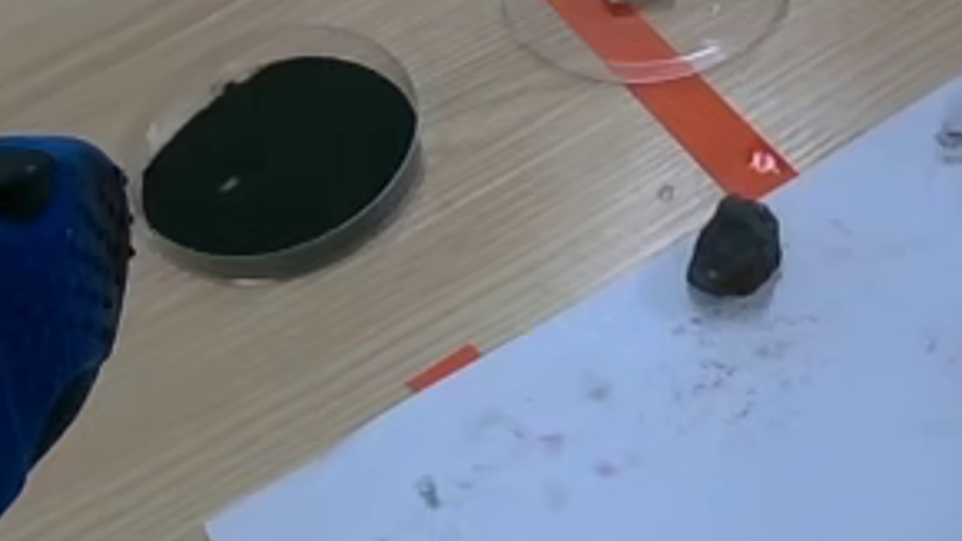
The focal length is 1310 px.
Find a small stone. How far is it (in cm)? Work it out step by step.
Position in the image: (738, 257)
Edge pixels: (723, 296), (755, 202)
Apparent span = √((755 − 723)² + (296 − 202)²) = 99 px
True span ≈ 2.6 cm
Distance = focal length × true span ÷ apparent span = 1310 × 2.6 ÷ 99 = 34.4 cm
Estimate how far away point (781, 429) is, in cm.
31.9
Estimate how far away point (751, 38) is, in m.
0.40
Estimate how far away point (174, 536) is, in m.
0.32
